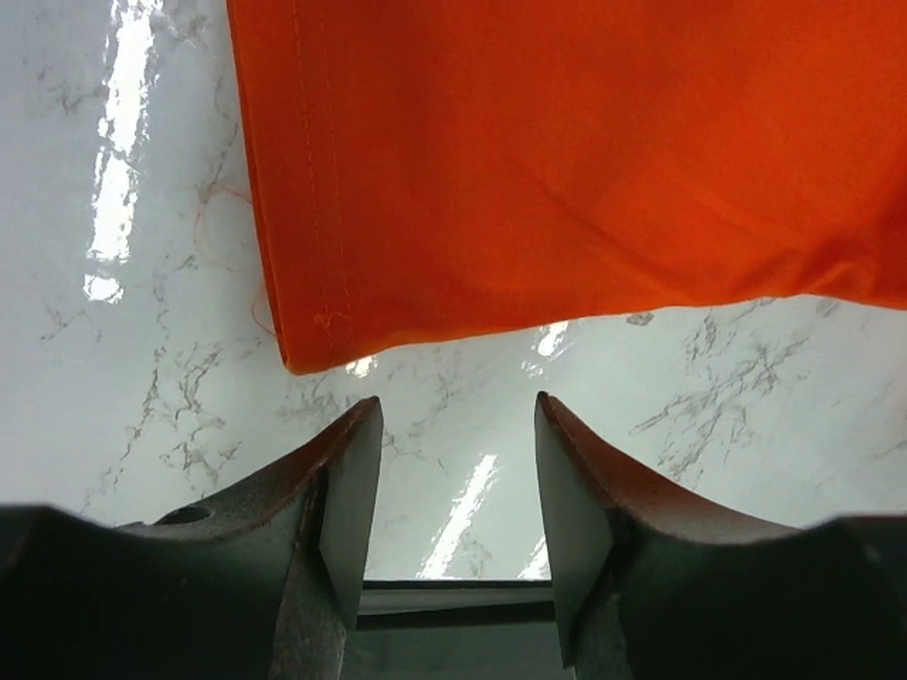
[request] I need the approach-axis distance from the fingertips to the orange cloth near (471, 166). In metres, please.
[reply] Roughly 0.052 metres ahead of the tips.
